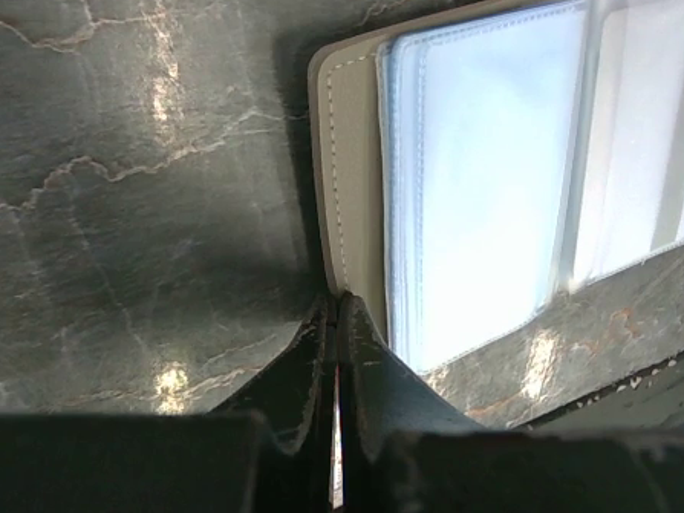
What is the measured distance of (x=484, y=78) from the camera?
0.14 meters

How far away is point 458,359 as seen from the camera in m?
0.20

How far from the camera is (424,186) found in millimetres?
145

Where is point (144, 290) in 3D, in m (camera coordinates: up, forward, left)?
(-0.007, 0.124, 0.041)

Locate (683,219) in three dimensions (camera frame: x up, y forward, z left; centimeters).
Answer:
(1.4, 22.0, -12.7)

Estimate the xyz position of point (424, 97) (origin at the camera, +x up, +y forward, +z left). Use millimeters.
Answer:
(36, 133, -18)

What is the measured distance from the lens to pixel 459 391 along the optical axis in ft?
0.68

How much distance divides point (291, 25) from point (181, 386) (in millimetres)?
84

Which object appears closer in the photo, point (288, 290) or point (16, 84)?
point (16, 84)

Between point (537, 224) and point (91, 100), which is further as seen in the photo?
point (537, 224)

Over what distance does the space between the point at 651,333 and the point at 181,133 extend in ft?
0.80

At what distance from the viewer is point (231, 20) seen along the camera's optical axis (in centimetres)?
11.0

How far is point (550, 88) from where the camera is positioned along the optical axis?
153 mm

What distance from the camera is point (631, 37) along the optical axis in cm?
16.3

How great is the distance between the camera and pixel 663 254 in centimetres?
24.7

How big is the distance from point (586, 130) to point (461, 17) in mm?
60

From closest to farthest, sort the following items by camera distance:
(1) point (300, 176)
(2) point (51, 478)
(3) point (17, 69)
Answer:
(2) point (51, 478) → (3) point (17, 69) → (1) point (300, 176)

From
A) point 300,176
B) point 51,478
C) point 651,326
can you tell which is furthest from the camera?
point 651,326

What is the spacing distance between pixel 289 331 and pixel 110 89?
0.07m

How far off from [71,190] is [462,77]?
0.09 metres

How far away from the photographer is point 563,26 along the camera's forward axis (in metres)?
0.15

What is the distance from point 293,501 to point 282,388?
4.0 centimetres

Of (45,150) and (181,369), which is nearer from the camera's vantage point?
(45,150)
